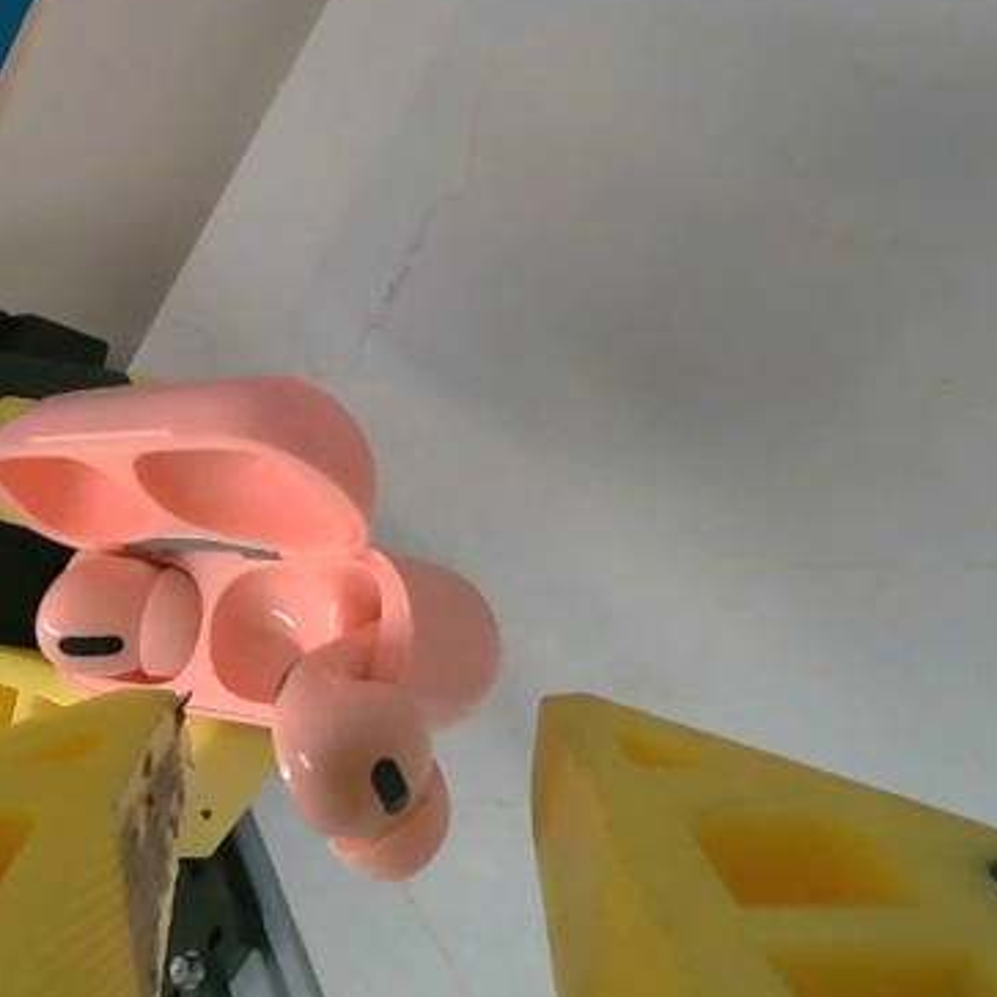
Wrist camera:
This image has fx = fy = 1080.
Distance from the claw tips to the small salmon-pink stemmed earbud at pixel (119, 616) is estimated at 0.05 metres.
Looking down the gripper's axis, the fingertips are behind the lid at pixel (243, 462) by 0.04 metres.
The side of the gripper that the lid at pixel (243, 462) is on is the left.
